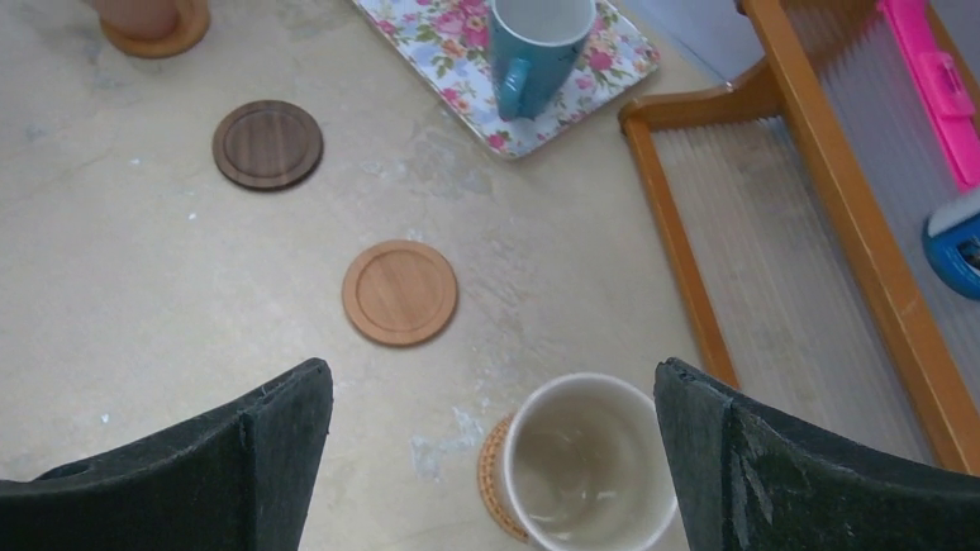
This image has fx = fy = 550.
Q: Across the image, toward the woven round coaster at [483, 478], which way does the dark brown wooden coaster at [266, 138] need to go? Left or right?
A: right
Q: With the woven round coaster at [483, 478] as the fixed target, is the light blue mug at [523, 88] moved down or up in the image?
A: down
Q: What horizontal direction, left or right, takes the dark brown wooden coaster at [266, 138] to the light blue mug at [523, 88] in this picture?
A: right
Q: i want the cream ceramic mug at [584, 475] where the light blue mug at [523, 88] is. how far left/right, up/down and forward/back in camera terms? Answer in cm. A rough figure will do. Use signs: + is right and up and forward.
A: (-4, 29, 2)
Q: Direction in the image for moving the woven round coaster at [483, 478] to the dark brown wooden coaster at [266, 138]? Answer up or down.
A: up
